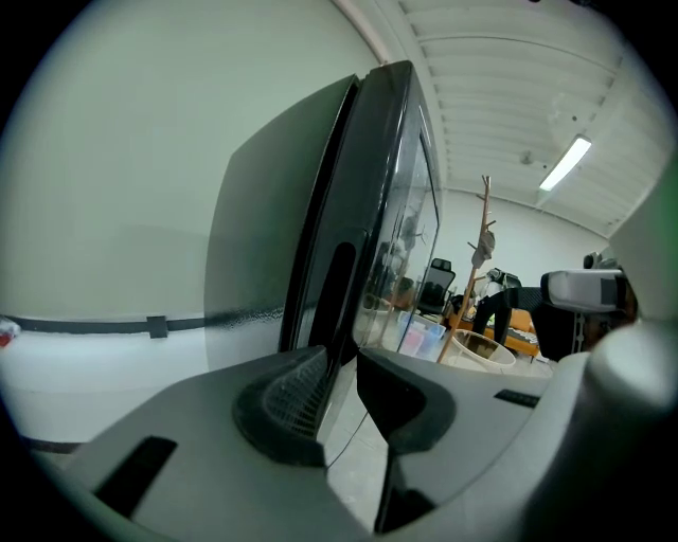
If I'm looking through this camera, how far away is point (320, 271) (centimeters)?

10.2 cm.

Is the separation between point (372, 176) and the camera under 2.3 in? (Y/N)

N.

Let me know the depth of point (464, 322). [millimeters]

2090 mm.

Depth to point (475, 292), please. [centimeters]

95.6 cm.

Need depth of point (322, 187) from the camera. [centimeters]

10.2 cm.

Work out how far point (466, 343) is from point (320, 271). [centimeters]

188.6 cm.

